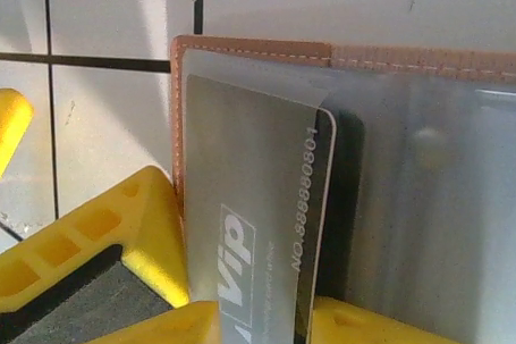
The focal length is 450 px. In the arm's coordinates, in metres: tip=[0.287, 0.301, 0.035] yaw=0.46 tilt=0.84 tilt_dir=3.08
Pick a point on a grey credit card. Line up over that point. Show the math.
Grey credit card: at (250, 198)
Where the gripper would land: (265, 319)
Error right in the image ≈ -0.004 m
Error up in the image ≈ 0.025 m
Image right, in the arm's axes = (cos(yaw), sin(yaw)) = (cos(0.46), sin(0.46)) = (0.896, 0.444)
Image up, in the arm's axes = (-sin(yaw), cos(yaw)) = (-0.444, 0.896)
Move = error right × image right + error up × image up = -0.004 × (0.896, 0.444) + 0.025 × (-0.444, 0.896) = (-0.015, 0.021) m
Goal = tip + move = (0.287, 0.301) + (-0.015, 0.021) = (0.272, 0.322) m
Length of the move = √((-0.015)² + 0.021²) = 0.026 m
Already lined up (within 0.02 m)? 0.026 ≥ 0.02, so no
